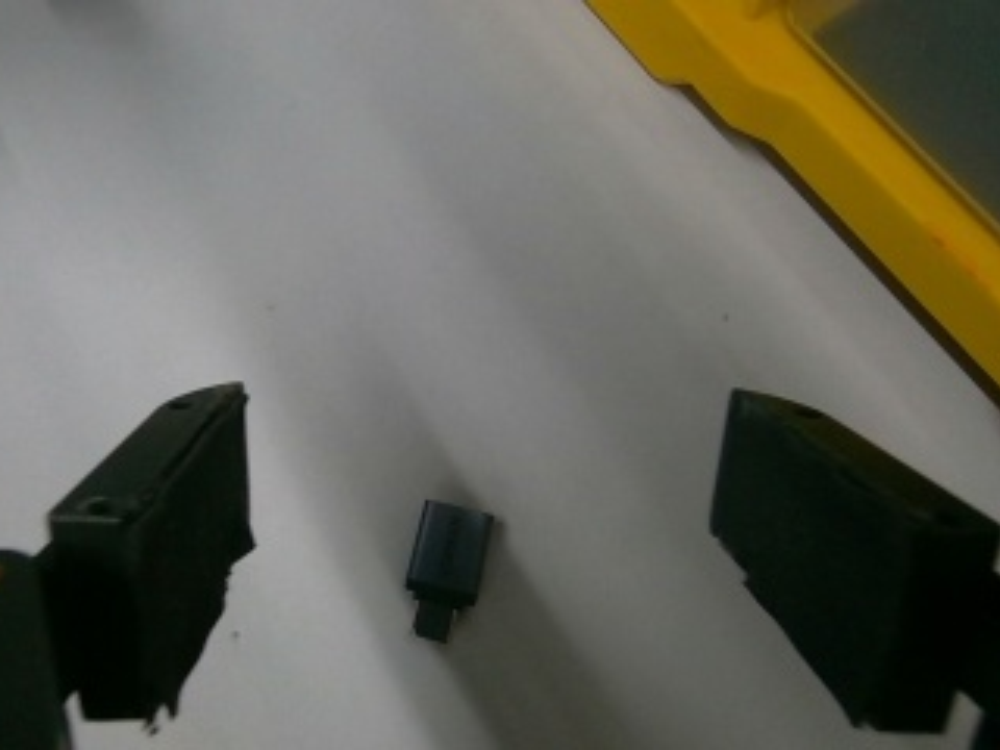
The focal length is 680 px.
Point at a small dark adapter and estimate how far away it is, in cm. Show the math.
Location: (445, 570)
Opposite edges: (431, 639), (458, 508)
Size in pixels = √((458 - 431)² + (639 - 508)²) = 134 px
Physical size ≈ 2.6 cm
Depth = focal length · physical size / size in pixels = 680 · 2.6 / 134 = 13.2 cm
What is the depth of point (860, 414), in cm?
14.5
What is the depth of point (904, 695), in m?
0.067
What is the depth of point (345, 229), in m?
0.170
